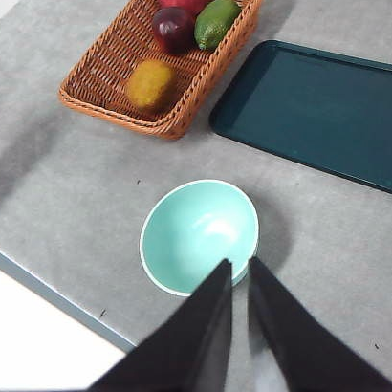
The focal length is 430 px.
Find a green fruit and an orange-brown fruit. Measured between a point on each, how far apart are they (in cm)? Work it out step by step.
Green fruit: at (216, 23), depth ≈ 56.4 cm
Orange-brown fruit: at (151, 83), depth ≈ 54.1 cm
Difference across the image ≈ 11.6 cm
Depth difference = 56.4 − 54.1 = 2.3 cm
Straight-line distance = √(difference across the image² + depth difference²) = √(11.6² + 2.3²) = 11.8 cm
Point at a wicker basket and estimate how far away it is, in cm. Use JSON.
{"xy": [106, 70], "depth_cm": 61.2}
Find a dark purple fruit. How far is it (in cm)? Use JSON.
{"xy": [173, 29], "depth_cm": 57.5}
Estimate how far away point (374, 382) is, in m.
0.07
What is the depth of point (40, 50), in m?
0.73
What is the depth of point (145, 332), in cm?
43.6
